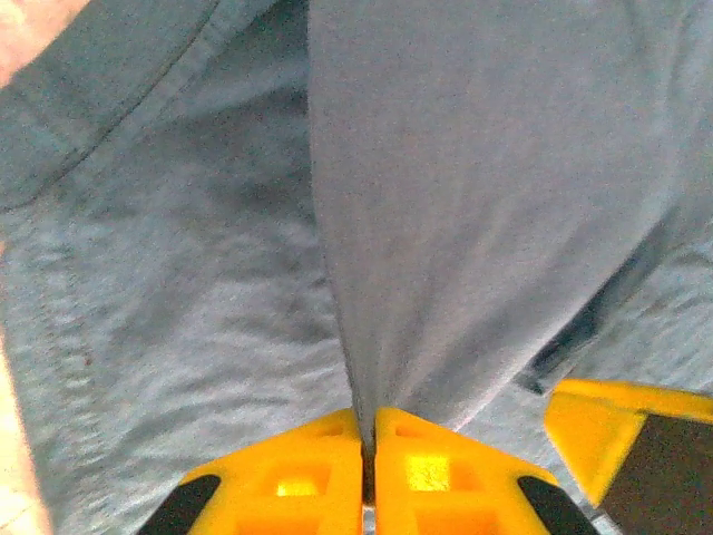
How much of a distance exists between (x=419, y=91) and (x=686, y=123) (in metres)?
0.13

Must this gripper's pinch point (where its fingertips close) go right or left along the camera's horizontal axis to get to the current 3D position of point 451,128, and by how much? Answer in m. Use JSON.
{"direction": "right", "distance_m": 0.028}

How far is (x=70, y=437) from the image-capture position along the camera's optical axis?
0.14m

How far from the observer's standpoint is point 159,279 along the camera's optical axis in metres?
0.13

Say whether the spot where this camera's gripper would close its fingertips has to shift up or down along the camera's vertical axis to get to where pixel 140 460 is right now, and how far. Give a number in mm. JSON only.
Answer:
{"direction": "down", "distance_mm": 31}

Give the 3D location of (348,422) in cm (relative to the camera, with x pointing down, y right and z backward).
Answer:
(2.9, -0.3, -8.2)

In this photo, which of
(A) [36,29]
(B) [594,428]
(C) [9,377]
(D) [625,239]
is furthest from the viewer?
(D) [625,239]

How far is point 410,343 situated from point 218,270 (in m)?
0.08

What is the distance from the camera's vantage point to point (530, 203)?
170 millimetres

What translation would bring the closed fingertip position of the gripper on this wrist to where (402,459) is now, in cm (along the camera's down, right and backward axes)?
(-0.5, 0.5, 2.4)

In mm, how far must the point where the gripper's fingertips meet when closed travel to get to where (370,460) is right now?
15

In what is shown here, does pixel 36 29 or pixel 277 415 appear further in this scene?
pixel 277 415

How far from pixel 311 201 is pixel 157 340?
0.06 metres

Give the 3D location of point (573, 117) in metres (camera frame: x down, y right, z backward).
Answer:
(-0.057, 0.080, -0.164)

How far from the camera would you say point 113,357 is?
131mm

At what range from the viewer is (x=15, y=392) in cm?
12.4

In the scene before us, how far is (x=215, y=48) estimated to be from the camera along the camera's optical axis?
0.362 feet

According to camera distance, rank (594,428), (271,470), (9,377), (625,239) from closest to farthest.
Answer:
(271,470)
(9,377)
(594,428)
(625,239)

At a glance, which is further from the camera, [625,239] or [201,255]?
[625,239]

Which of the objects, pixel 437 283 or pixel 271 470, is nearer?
pixel 271 470

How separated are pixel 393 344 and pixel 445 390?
1.59 inches

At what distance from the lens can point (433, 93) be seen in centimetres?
13.7

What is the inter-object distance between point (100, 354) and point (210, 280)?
0.04 metres

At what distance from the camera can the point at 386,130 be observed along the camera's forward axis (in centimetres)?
13.7

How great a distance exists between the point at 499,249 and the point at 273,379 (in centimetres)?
9.9

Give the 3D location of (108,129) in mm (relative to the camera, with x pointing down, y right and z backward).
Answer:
(-35, -64, -109)

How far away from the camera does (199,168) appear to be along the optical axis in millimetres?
120
